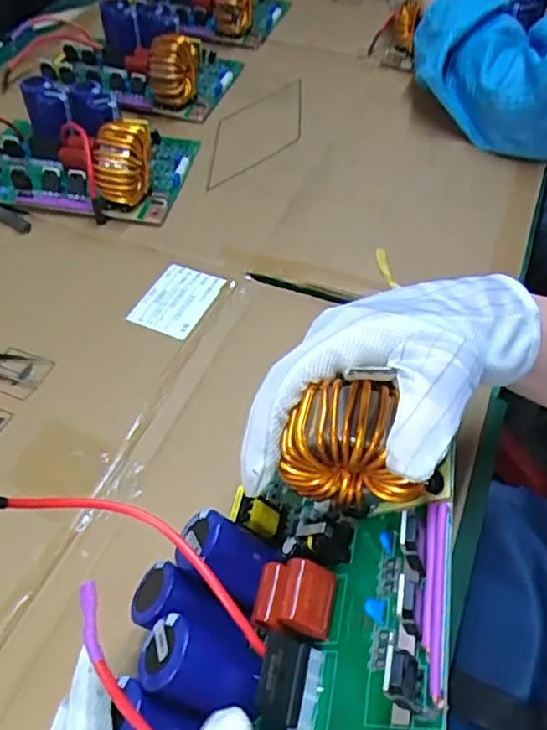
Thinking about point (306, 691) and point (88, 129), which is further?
point (88, 129)

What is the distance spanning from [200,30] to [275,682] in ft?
2.368

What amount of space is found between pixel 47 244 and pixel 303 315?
0.221m

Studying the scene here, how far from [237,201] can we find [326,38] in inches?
20.82

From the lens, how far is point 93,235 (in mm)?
506

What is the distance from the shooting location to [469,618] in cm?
41.1

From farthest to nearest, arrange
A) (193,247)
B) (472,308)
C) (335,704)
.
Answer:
(193,247) > (472,308) > (335,704)

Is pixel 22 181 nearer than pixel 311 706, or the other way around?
pixel 311 706

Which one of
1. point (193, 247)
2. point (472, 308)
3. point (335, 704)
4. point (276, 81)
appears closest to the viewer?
point (335, 704)

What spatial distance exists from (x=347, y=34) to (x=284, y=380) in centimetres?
79.4

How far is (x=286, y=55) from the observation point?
0.686 m

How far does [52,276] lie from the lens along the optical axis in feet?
1.539

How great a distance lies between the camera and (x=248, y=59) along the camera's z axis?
68.9cm

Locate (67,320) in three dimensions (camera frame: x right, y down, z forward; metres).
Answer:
(-0.152, -0.033, 0.443)

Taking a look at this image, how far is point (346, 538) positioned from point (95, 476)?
16.9cm

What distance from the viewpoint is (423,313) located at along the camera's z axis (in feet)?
0.901

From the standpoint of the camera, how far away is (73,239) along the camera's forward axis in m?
0.502

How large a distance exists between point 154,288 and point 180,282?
2.1 cm

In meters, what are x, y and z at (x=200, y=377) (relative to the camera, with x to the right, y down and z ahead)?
(-0.050, 0.009, 0.417)

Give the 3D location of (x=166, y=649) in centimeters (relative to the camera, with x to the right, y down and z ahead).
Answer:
(-4.3, 11.5, 24.4)

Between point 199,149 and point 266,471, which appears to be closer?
point 266,471

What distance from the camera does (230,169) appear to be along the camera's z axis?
0.665m

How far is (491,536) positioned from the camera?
41.8 centimetres
